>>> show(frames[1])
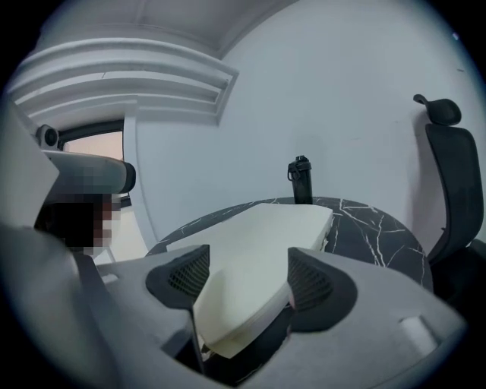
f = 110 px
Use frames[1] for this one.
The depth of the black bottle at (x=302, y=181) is 40.1 centimeters.
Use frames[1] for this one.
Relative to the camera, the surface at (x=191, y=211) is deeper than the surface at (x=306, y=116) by 48.2 centimeters.
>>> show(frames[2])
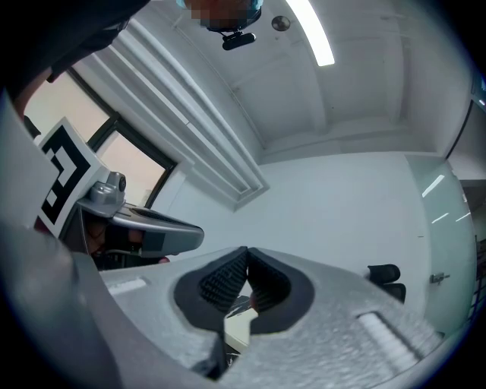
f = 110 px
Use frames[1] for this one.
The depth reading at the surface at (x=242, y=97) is 99.5 centimeters.
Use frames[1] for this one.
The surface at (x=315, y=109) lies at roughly 60.3 centimeters from the camera.
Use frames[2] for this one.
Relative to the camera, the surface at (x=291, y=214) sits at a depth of 132.9 centimeters.
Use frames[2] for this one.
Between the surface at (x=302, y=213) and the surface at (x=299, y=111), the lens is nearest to the surface at (x=302, y=213).
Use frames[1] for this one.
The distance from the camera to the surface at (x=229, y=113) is 117.3 centimeters.
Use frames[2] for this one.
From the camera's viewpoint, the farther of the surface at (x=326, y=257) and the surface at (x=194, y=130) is the surface at (x=194, y=130).
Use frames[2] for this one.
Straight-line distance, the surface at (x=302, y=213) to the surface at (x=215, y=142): 128.5 centimeters.
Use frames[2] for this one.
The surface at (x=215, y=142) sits 118.8 centimeters from the camera.
